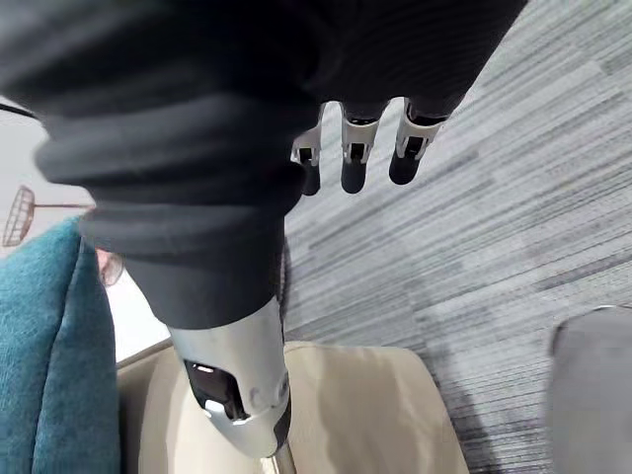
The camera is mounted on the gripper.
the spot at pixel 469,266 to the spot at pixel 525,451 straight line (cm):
29.6
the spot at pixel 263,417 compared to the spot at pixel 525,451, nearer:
spot at pixel 263,417
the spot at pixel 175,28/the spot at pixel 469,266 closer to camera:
spot at pixel 175,28
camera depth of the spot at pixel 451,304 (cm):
55.6
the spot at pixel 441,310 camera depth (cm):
56.3
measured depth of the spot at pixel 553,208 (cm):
50.3
